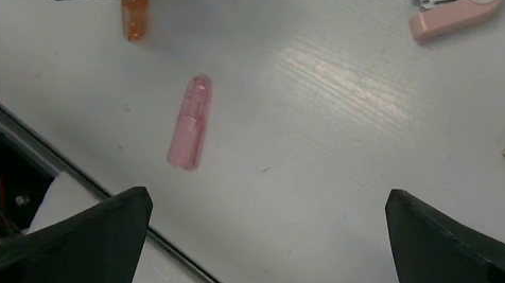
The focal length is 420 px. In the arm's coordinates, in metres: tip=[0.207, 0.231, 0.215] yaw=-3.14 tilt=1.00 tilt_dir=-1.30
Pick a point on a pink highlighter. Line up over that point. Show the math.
Pink highlighter: at (191, 124)
Spot straight below the gripper: (370, 187)
Gap right in the picture ~ -0.160 m
Gap up in the picture ~ 0.056 m
Picture right, in the arm's axes = (cos(yaw), sin(yaw)) = (cos(-3.14), sin(-3.14)) = (-1.000, -0.002)
Picture up, in the arm's axes = (-sin(yaw), cos(yaw)) = (0.002, -1.000)
Move = gap right * picture right + gap up * picture up = -0.160 * (-1.000, -0.002) + 0.056 * (0.002, -1.000) = (0.160, -0.056) m
Goal = tip + move = (0.207, 0.231) + (0.160, -0.056) = (0.367, 0.175) m
Length of the move = sqrt(0.160**2 + (-0.056)**2) = 0.170 m
Lined up already (within 0.02 m)? 0.170 >= 0.02, so no
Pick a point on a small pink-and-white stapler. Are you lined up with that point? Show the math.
Small pink-and-white stapler: at (455, 0)
Spot straight below the gripper: (370, 187)
Gap right in the picture ~ 0.067 m
Gap up in the picture ~ 0.135 m
Picture right, in the arm's axes = (cos(yaw), sin(yaw)) = (cos(-3.14), sin(-3.14)) = (-1.000, -0.002)
Picture up, in the arm's axes = (-sin(yaw), cos(yaw)) = (0.002, -1.000)
Move = gap right * picture right + gap up * picture up = 0.067 * (-1.000, -0.002) + 0.135 * (0.002, -1.000) = (-0.067, -0.135) m
Goal = tip + move = (0.207, 0.231) + (-0.067, -0.135) = (0.140, 0.096) m
Length of the move = sqrt((-0.067)**2 + (-0.135)**2) = 0.151 m
Lined up (within 0.02 m)? 0.151 >= 0.02, so no
